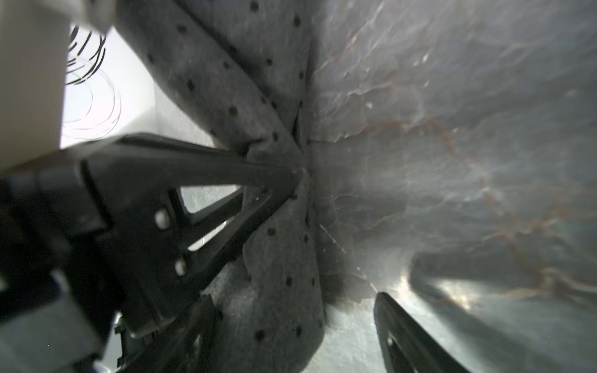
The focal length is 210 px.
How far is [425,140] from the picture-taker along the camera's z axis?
3.50 inches

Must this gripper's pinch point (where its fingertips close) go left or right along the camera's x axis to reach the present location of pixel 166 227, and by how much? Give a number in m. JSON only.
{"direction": "left", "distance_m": 0.051}

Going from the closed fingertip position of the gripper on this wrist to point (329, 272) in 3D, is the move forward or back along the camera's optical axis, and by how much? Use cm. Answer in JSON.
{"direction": "forward", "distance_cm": 4.5}

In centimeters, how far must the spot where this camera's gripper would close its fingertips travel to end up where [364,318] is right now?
5.2

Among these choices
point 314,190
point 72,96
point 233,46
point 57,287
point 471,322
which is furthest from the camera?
point 72,96

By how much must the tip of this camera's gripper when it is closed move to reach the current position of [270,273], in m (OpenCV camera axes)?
(-0.012, -0.010, 0.008)

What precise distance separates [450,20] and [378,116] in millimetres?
40

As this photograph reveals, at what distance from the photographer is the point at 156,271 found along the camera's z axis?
85 mm

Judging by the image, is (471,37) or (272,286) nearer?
(471,37)

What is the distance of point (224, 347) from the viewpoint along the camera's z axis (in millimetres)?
89

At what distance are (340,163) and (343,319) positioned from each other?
9.3cm

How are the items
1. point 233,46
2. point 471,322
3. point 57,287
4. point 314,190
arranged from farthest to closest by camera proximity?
point 314,190
point 233,46
point 471,322
point 57,287

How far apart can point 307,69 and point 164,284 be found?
0.449 feet

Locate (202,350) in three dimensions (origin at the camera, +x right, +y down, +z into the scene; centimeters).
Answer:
(-3.6, 6.2, 8.4)

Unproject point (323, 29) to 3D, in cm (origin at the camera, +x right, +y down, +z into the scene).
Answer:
(1.8, -8.8, 12.5)

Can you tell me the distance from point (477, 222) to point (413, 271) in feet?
0.110

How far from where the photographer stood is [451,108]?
0.265ft

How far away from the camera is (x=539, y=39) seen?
0.063 m

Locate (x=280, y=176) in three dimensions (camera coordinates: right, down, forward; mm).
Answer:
(-6, -5, 110)

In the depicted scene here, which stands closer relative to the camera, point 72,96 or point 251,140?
point 251,140

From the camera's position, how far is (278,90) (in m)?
0.126

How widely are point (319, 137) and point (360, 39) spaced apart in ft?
0.174

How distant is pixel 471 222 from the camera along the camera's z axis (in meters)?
0.079

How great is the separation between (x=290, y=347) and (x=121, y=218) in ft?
0.295

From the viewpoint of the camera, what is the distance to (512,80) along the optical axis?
0.068 metres

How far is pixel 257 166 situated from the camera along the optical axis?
10.2cm

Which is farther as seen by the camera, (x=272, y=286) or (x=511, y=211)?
(x=272, y=286)
